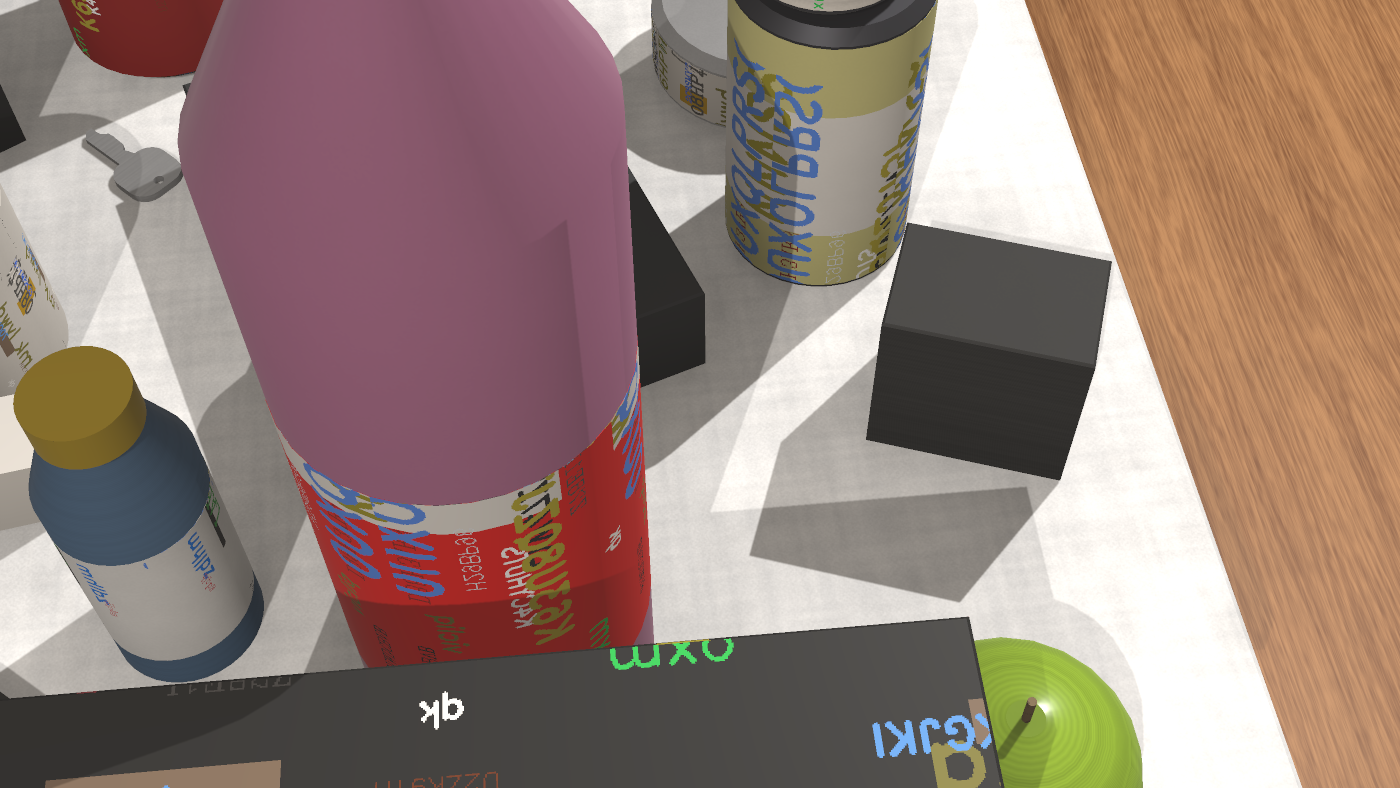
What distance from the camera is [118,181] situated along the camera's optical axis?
2.088ft

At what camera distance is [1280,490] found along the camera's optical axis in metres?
1.43

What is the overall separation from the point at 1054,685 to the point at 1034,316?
0.12 m

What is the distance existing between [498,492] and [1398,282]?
1.37 meters

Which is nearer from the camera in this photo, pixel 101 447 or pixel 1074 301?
pixel 101 447

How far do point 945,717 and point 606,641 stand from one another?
0.475 ft

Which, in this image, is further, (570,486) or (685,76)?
(685,76)

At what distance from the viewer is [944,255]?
53.5 cm

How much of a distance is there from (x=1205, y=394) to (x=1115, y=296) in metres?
0.93

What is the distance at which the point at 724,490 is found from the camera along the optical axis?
56.1 cm

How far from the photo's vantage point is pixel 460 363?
0.34m

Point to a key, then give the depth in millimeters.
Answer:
(138, 167), 640 millimeters

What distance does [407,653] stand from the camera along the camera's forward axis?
44.3cm

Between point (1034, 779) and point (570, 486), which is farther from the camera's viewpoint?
point (1034, 779)

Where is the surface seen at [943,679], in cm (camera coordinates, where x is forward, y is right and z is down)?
(34.2, 4.9, 5.7)

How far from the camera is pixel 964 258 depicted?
1.753ft

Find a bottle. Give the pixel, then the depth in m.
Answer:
[136, 517], 0.452 m

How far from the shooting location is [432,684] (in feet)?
1.12

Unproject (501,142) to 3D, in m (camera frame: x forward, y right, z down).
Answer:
(0.309, -0.036, -0.046)
